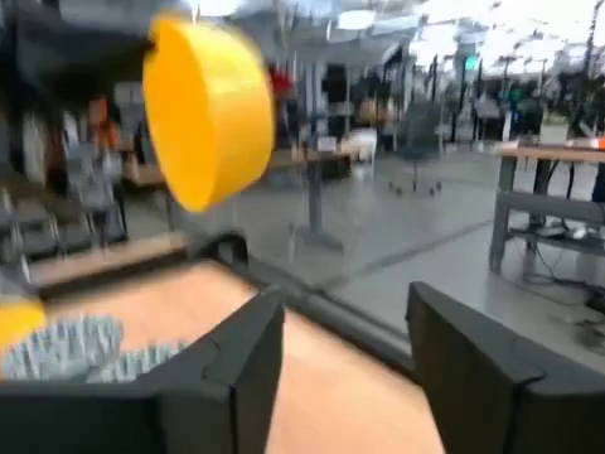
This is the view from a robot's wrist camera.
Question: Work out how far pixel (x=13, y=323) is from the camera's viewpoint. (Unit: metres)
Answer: The distance from the camera to pixel (x=13, y=323) is 0.5 m.

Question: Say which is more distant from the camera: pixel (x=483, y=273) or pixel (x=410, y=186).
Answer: Of pixel (x=483, y=273) and pixel (x=410, y=186), the camera is farther from pixel (x=410, y=186).

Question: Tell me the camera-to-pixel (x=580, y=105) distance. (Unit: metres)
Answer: The distance from the camera to pixel (x=580, y=105) is 2.6 m.

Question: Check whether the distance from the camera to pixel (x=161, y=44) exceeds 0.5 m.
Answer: no

